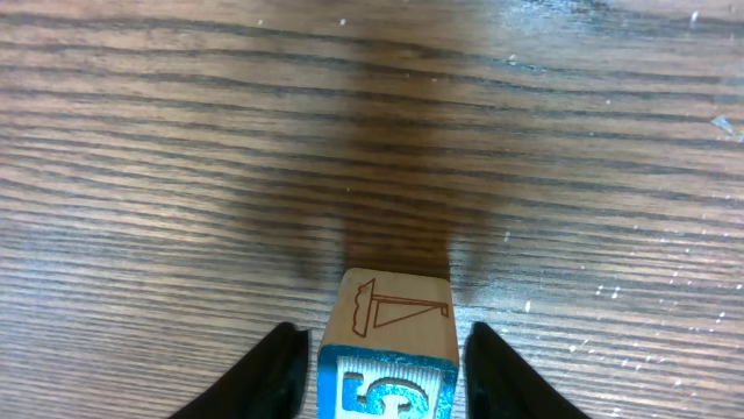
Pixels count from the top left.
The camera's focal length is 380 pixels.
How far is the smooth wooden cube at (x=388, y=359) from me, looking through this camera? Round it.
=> ~3 inches.
